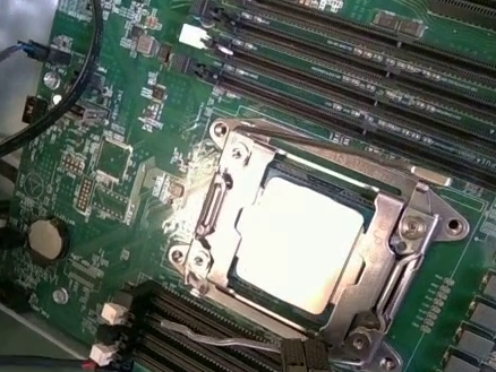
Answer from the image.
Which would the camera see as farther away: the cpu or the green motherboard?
the green motherboard
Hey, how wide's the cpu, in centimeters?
about 3.9 centimeters
